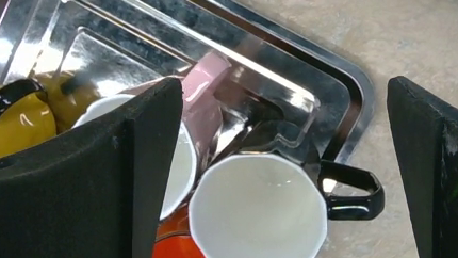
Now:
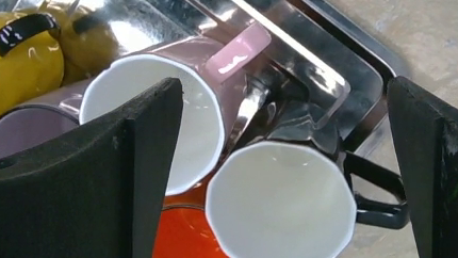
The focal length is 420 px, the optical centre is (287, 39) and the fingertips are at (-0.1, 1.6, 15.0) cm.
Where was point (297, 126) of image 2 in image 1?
[270, 141]
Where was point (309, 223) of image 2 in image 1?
[289, 228]
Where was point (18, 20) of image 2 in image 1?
[6, 87]
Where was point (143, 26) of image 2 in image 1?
[122, 77]
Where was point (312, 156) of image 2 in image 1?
[284, 165]
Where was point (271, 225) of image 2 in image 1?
[251, 234]
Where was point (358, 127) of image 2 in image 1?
[335, 137]
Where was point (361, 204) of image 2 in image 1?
[336, 201]
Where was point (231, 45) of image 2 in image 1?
[192, 74]
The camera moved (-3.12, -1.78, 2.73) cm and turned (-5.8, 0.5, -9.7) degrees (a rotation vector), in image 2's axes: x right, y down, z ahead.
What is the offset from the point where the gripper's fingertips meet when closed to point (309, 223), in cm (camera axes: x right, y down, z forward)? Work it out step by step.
Same point in image 1: (289, 228)
Lens distortion: small
Without the rotation = (289, 228) rotated by (5.8, -0.5, 9.7) degrees = (258, 177)
Parallax in x = 258 - 309 = -51 px
Pixels from centre = 258 - 287 = -29 px
Depth = (focal length * move right - pixels from centre * move ahead) / parallax = (420 * (-3.12) - (-29) * 2.73) / (-51) = (-1310.4 - (-79.17)) / (-51) = -1231.23 / (-51) = 24.1 cm
Right of the camera = (x - centre x) * depth / focal length = (309 - 287) * 24.1 / 420 = 1.3 cm
Down from the camera = (y - centre y) * depth / focal length = (223 - 39) * 24.1 / 420 = 10.6 cm
From the fingertips = (right, down, depth) - fingertips = (1.3, 10.6, 24.1) - (-0.1, 1.6, 15.0) = (1.4, 9.0, 9.1) cm
If I closed now, would that point be between the fingertips? no
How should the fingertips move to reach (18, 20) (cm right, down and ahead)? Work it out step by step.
Same point in image 1: (6, 87)
Lens distortion: small
Without the rotation = (6, 87) rotated by (5.8, -0.5, 9.7) degrees = (0, -4)
Parallax in y = -4 - 20 = -24 px
Pixels from centre = -4 - 39 = -43 px
Depth = (focal length * move down - pixels from centre * move ahead) / parallax = (420 * (-1.78) - (-43) * 2.73) / (-24) = (-747.6 - (-117.39)) / (-24) = -630.21 / (-24) = 26.3 cm
Right of the camera: about -17.1 cm
Down from the camera: about -1.2 cm
From the fingertips = (right, down, depth) - fingertips = (-17.1, -1.2, 26.3) - (-0.1, 1.6, 15.0) = (-17.0, -2.8, 11.3) cm
If I closed now, would that point be between the fingertips? no
